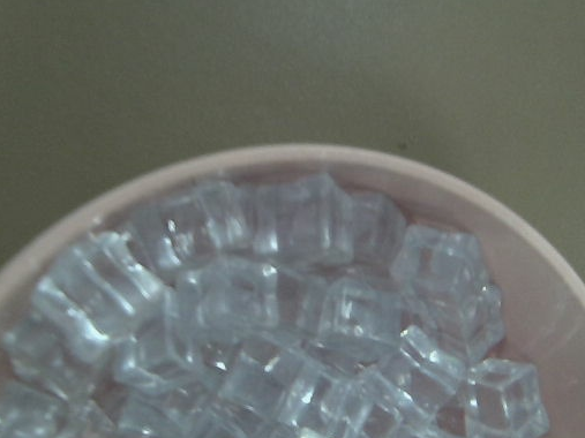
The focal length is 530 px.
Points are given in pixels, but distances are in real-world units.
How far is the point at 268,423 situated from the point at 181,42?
0.149m

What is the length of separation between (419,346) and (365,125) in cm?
9.8

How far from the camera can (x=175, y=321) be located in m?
0.167

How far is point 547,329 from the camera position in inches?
8.38

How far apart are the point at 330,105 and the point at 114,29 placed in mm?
94

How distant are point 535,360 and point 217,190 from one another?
139mm

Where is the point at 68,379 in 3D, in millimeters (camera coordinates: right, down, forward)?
(-70, 51, 166)

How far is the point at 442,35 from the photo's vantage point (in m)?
0.237

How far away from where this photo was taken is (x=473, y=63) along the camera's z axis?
0.791 ft

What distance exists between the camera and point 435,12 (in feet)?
0.770

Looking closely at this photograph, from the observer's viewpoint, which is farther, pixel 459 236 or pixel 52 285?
pixel 459 236

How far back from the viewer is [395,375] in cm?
18.3

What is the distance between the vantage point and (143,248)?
6.71 inches

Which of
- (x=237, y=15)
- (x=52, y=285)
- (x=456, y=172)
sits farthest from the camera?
(x=456, y=172)

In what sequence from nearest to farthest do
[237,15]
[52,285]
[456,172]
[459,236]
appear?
[52,285] < [459,236] < [237,15] < [456,172]

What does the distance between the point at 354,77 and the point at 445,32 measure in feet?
0.152

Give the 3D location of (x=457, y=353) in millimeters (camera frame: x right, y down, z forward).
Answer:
(58, 47, 190)

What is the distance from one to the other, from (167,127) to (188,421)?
4.50 inches

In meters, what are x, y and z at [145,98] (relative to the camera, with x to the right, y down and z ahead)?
(-0.060, -0.049, 0.214)

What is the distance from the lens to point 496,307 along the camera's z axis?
0.201 metres

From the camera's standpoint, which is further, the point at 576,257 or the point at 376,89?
the point at 576,257

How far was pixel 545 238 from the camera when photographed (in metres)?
0.257
